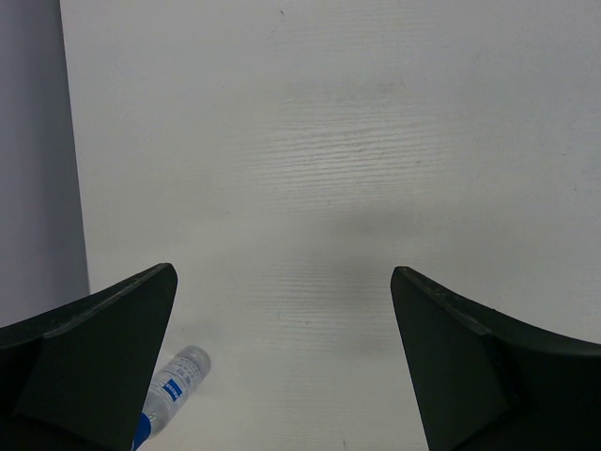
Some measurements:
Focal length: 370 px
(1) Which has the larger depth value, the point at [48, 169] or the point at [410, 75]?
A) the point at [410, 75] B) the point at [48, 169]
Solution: B
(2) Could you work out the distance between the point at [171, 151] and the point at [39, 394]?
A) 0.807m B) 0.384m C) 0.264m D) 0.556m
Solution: C
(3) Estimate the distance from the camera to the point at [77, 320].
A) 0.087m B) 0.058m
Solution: A
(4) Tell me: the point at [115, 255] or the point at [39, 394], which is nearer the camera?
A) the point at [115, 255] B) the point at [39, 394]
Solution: B
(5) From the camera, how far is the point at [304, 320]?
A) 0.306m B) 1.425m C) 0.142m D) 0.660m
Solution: A
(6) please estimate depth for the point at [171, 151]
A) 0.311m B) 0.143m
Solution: A
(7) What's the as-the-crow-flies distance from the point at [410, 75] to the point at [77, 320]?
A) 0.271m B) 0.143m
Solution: A
